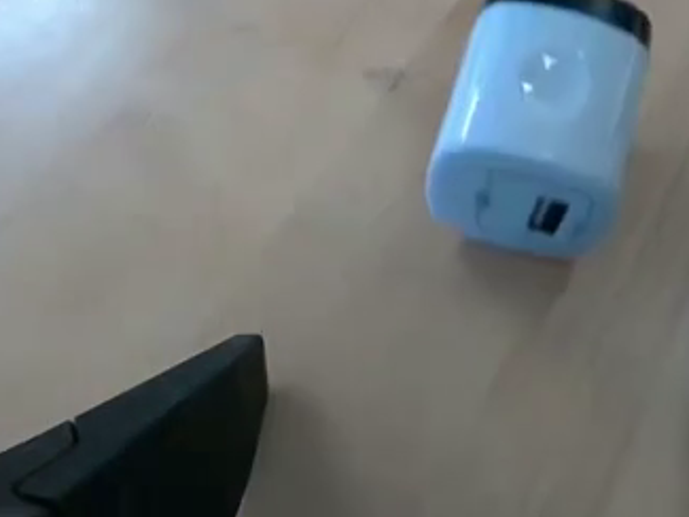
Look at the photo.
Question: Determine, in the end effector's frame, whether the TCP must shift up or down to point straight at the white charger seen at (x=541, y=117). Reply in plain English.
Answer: In the gripper's own frame, the vertical direction toward the white charger seen at (x=541, y=117) is up.

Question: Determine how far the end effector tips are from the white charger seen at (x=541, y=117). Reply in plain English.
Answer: The white charger seen at (x=541, y=117) sits 42 millimeters from the gripper's fingertips.

